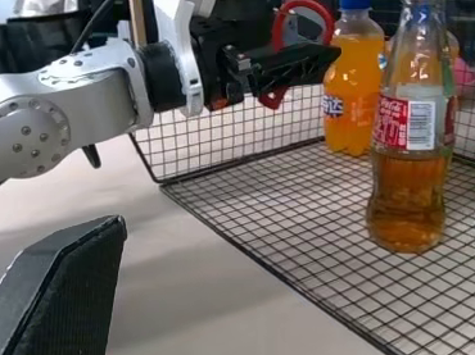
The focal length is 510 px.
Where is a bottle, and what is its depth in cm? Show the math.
Position in the image: (412, 145)
Endpoints: (378, 111), (452, 119)
Apparent size = √((452 − 378)² + (119 − 111)²) = 74 px
True size ≈ 4.5 cm
Distance = focal length × true size / apparent size = 510 × 4.5 / 74 = 31.0 cm
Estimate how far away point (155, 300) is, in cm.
30.8
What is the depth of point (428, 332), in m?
0.271
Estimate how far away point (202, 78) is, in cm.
33.3
